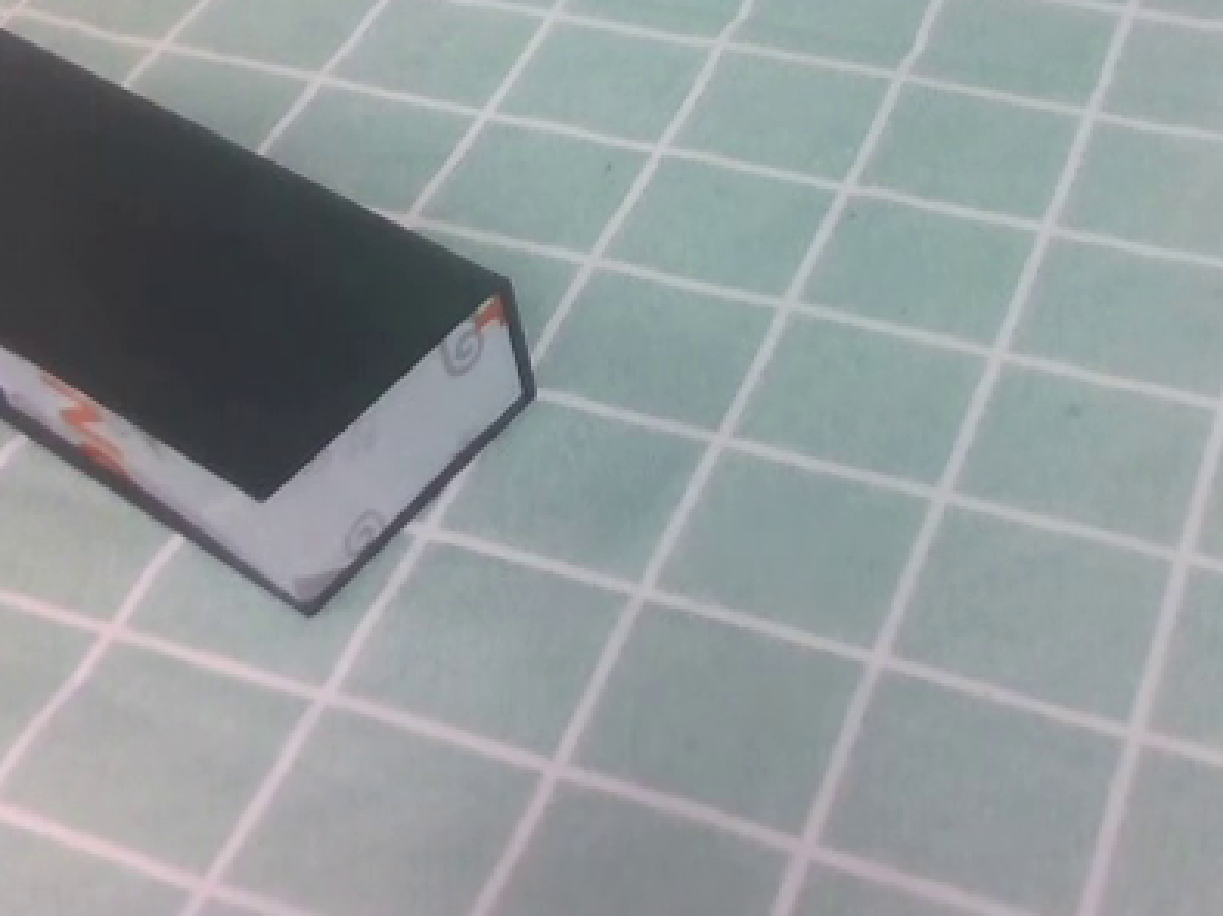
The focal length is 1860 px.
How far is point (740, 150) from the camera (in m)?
0.459
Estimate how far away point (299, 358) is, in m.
0.366
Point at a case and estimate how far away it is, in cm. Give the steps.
Position in the image: (141, 281)
Edge pixels: (47, 446), (238, 148)
Apparent size = sqrt((238 - 47)**2 + (446 - 148)**2) = 354 px
Real size ~ 7.4 cm
Distance from the camera = focal length * real size / apparent size = 1860 * 7.4 / 354 = 38.9 cm
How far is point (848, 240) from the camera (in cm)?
43.3
